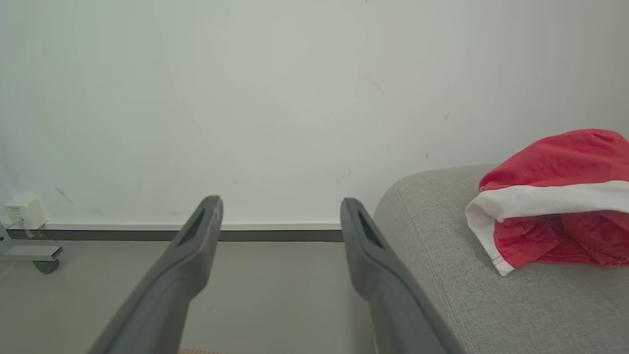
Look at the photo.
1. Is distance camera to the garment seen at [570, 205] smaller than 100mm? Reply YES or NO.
NO
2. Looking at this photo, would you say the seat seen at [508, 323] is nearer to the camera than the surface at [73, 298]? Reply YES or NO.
YES
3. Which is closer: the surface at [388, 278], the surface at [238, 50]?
the surface at [388, 278]
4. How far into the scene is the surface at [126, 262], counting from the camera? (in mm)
809mm
